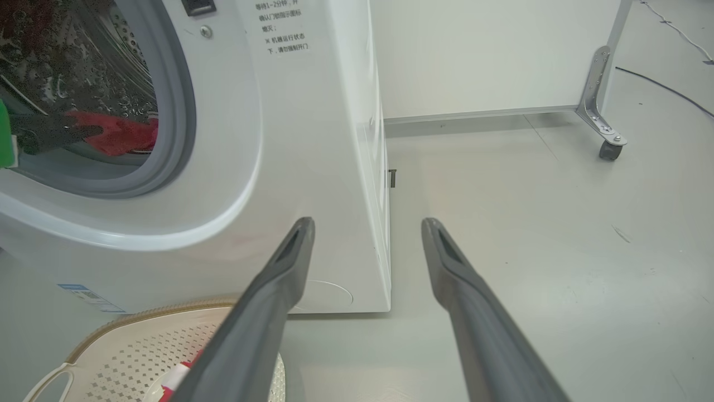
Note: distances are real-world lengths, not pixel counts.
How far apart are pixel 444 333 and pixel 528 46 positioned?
0.679 metres

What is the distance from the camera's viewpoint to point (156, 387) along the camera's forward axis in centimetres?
42.4

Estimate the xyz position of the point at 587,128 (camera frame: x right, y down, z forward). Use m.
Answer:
(0.650, -0.255, 0.749)

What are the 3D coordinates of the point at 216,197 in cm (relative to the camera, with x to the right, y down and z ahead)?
(-15.7, -2.5, 30.5)

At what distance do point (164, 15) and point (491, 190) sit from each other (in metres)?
0.651

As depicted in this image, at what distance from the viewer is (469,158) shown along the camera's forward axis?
0.751m

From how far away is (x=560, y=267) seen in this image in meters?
0.470

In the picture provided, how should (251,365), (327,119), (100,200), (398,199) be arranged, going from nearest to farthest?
(251,365) < (327,119) < (100,200) < (398,199)

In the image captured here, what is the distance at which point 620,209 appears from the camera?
1.755 ft

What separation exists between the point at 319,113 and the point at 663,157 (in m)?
0.871

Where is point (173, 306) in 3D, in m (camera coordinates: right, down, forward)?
(-0.253, 0.121, 0.372)

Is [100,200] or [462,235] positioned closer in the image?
[100,200]

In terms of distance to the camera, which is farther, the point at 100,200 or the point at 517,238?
the point at 517,238

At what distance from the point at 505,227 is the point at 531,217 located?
0.062m

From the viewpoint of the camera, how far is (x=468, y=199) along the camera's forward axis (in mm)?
638

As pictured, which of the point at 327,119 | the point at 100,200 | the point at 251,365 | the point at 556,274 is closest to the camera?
the point at 251,365

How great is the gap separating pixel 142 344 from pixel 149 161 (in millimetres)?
298

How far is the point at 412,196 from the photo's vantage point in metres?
0.681

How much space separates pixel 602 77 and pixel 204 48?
0.897 m

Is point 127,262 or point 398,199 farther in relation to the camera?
point 398,199

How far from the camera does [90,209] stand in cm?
33.3

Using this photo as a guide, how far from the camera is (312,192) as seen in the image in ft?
0.895

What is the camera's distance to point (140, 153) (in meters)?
0.359
